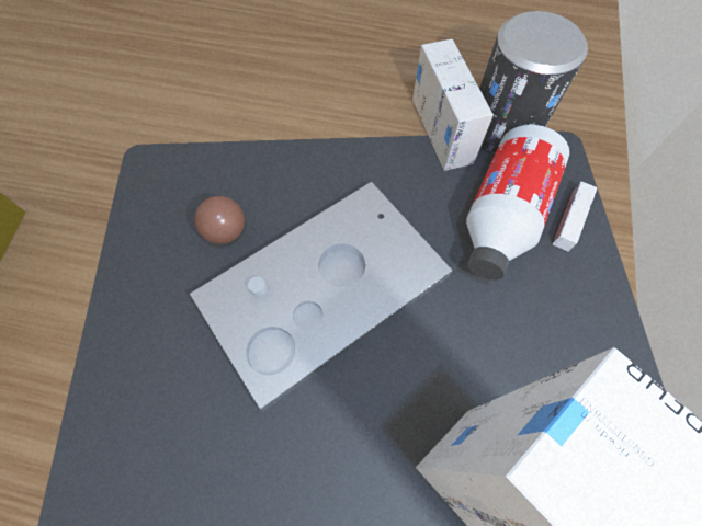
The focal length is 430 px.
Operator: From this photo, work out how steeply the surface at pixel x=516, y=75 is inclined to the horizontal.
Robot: About 90 degrees.
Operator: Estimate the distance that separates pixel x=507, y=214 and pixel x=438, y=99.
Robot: About 13.7 centimeters.
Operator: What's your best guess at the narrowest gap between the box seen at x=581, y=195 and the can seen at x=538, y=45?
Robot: About 6.0 centimeters.
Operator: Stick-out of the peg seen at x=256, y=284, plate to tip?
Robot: About 0.9 centimeters.
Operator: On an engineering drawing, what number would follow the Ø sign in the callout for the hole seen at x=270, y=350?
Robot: About 3.9 centimeters.
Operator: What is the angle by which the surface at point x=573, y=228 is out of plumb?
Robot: About 90 degrees.
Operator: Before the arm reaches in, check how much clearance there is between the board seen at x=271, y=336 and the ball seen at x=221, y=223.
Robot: About 2.2 centimeters.
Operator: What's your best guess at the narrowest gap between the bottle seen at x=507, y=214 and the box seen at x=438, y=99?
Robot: About 1.6 centimeters.
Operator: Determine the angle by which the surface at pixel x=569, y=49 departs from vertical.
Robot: About 90 degrees.
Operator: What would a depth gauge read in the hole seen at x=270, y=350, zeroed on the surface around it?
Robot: About 0.9 centimeters.
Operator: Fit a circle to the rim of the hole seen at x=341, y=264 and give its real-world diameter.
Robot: About 4.1 centimeters.
